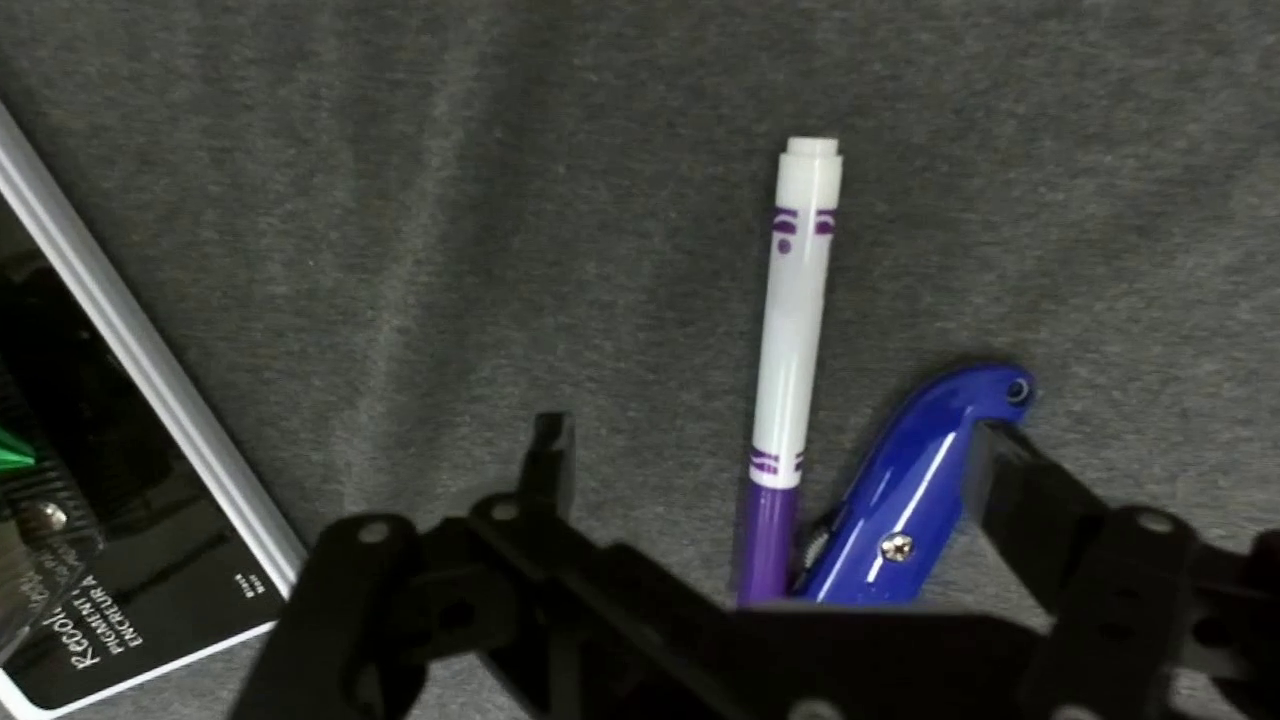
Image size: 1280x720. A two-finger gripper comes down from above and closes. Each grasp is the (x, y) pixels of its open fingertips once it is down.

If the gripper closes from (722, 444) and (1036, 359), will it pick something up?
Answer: Yes

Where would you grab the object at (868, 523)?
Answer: [[727, 388], [1046, 404]]

